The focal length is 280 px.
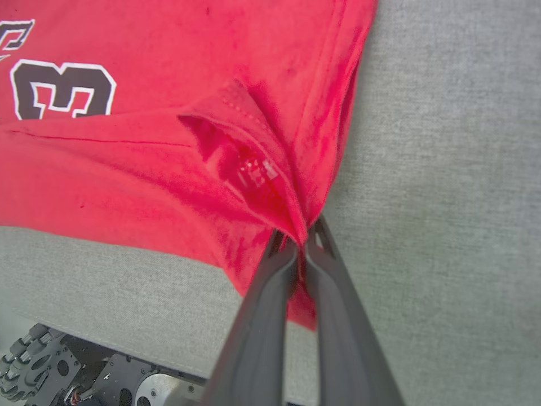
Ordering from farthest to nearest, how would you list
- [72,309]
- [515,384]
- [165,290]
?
[72,309], [165,290], [515,384]

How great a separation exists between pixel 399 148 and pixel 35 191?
21.8 cm

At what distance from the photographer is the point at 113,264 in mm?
179

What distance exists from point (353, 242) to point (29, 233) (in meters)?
0.217

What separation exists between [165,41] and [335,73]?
0.323 feet

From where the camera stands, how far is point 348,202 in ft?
0.421

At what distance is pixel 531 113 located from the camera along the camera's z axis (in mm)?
103

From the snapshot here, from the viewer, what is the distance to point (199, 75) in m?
0.150

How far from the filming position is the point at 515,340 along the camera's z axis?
11.0 centimetres

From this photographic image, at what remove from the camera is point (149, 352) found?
190 mm

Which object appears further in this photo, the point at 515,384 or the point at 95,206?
the point at 95,206

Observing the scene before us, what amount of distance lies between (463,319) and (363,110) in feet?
0.350

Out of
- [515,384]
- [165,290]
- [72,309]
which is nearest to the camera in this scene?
[515,384]

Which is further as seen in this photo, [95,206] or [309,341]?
[95,206]

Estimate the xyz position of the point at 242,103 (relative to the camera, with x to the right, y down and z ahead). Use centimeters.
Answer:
(-1.3, -4.5, 12.7)

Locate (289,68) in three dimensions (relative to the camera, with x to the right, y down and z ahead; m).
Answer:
(0.009, -0.064, 0.129)

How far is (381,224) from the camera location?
12.4cm

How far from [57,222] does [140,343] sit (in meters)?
0.095

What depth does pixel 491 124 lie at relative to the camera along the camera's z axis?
0.108 meters

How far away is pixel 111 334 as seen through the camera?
20.0 cm

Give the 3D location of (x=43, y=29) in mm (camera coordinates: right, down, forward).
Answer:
(-148, -113, 184)

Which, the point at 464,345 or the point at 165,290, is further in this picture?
the point at 165,290

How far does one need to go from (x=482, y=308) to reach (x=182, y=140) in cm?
16.8
